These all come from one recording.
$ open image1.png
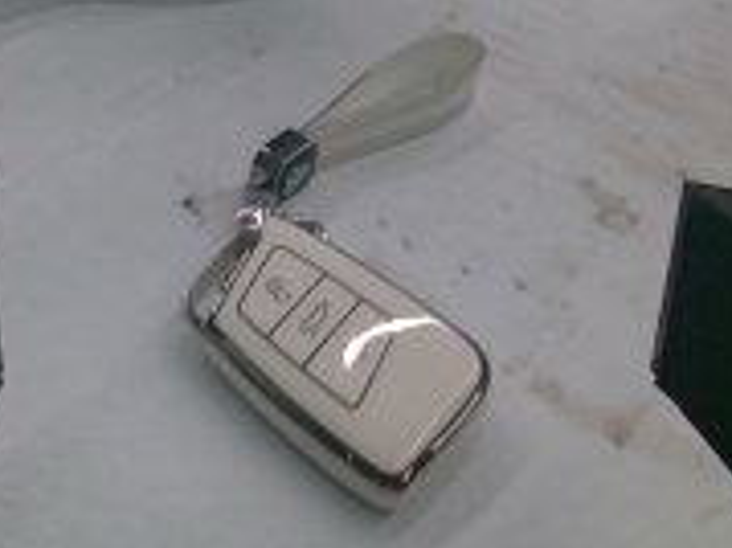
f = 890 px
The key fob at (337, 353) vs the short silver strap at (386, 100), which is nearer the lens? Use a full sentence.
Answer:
Between the short silver strap at (386, 100) and the key fob at (337, 353), the nearer to the camera turns out to be the key fob.
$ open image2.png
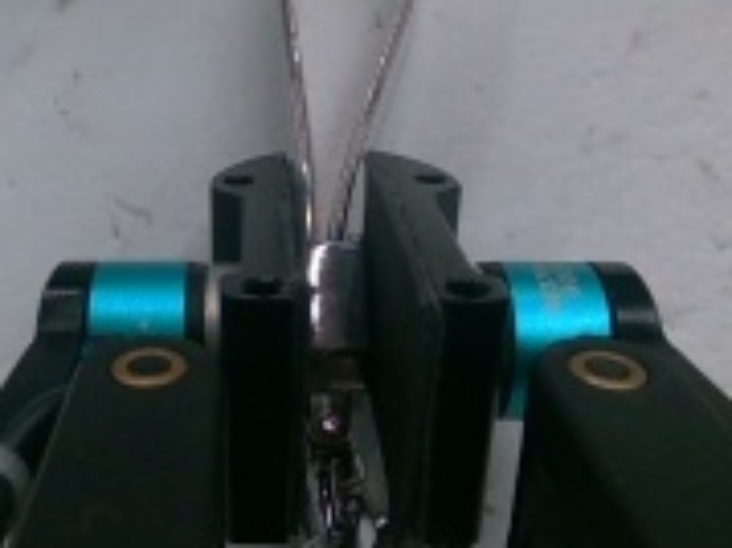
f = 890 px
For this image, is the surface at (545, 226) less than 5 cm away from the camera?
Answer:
no
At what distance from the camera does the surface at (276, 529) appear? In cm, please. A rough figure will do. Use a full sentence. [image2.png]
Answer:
The depth of the surface at (276, 529) is 8 cm.
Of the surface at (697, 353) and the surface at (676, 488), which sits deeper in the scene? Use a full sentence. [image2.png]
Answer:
Comparing how far the surface at (697, 353) and the surface at (676, 488) are from the camera, the farther is the surface at (697, 353).
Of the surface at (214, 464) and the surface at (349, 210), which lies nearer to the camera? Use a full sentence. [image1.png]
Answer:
Comparing how far the surface at (214, 464) and the surface at (349, 210) are from the camera, the nearer is the surface at (214, 464).
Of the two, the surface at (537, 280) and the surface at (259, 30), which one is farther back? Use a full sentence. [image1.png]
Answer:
Of the surface at (537, 280) and the surface at (259, 30), the one farther from the camera is the surface at (259, 30).
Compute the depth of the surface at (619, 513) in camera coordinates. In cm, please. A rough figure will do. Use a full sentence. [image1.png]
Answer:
Along the camera's viewing axis, the surface at (619, 513) is 19 cm out.
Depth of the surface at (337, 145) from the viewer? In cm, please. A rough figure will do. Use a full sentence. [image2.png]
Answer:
Along the camera's viewing axis, the surface at (337, 145) is 12 cm out.
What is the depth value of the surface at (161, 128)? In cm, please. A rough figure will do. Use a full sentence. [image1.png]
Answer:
The camera is separated from the surface at (161, 128) by 26 cm.
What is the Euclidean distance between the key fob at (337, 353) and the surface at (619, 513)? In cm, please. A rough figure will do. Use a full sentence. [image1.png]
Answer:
The key fob at (337, 353) and the surface at (619, 513) sit about 7 cm from each other.
